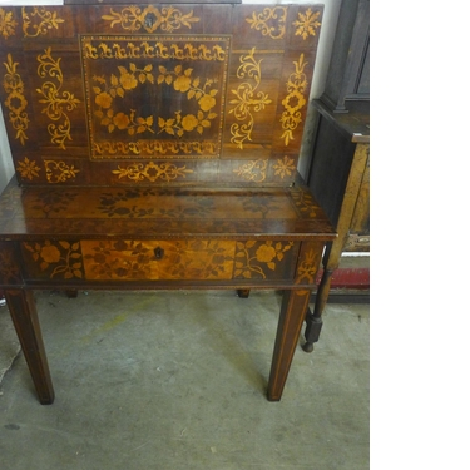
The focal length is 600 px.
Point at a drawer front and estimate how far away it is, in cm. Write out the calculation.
Position in the image: (158, 260)
Edge pixels: (23, 260), (296, 260)
Span in pixels = 296 - 23 = 273 px
True span ≈ 76.6 cm
Depth = focal length × true span / span in pixels = 600 × 76.6 / 273 = 168.4 cm
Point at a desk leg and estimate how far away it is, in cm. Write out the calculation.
Position in the image: (30, 340)
Edge pixels: (16, 290), (49, 404)
Span in pixels = √((49 - 16)² + (404 - 290)²) = 119 px
True span ≈ 37.2 cm
Depth = focal length × true span / span in pixels = 600 × 37.2 / 119 = 187.6 cm
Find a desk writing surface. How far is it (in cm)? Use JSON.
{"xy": [154, 212], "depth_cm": 170.4}
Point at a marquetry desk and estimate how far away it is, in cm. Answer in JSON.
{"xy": [153, 156], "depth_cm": 178.2}
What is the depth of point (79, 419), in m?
2.03
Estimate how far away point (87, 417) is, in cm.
203.3
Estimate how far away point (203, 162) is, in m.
1.79
